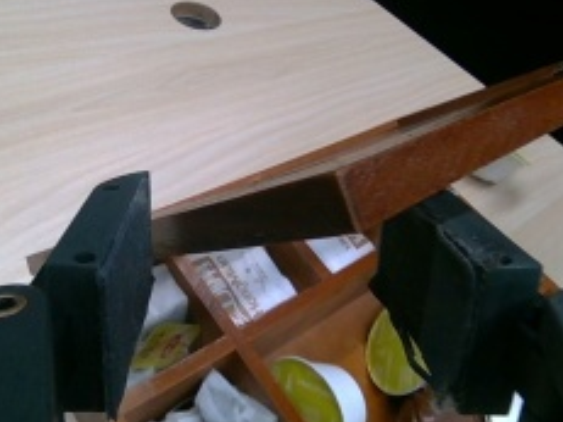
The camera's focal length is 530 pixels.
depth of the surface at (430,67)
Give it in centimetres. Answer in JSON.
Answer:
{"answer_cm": 57.5}
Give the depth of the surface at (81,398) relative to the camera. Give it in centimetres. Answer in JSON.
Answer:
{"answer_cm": 7.6}
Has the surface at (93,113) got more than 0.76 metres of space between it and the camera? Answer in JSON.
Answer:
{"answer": false}
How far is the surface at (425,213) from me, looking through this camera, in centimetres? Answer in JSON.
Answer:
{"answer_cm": 8.7}
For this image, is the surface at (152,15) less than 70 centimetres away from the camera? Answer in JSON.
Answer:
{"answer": true}
